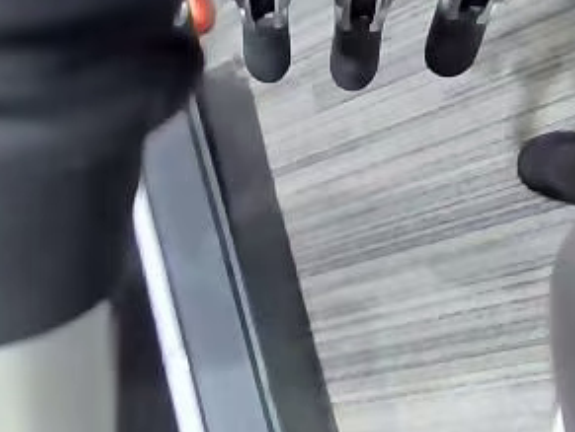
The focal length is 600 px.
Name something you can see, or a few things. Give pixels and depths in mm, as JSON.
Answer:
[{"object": "floor", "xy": [461, 328], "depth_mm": 641}]

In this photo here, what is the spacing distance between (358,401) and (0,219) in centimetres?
67.7

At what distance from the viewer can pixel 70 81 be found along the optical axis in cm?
5.3

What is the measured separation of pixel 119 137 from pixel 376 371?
659 mm

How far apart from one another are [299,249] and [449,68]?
1.764 feet

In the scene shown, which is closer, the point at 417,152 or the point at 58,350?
the point at 58,350

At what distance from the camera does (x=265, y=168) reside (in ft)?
2.370

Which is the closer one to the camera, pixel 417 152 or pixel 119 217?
pixel 119 217

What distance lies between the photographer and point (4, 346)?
2.58 inches

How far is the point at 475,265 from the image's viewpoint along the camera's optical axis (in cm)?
63.1

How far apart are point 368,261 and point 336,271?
0.129 feet

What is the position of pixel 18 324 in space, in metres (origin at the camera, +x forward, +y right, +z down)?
(0.065, -0.030, 0.012)

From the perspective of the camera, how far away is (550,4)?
1.943 ft

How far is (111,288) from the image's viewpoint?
0.072 metres

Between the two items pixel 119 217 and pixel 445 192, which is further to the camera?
pixel 445 192

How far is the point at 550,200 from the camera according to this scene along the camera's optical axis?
0.590m

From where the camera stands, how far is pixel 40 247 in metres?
0.061

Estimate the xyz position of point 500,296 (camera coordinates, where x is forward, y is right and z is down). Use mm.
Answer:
(623, 213, 80)
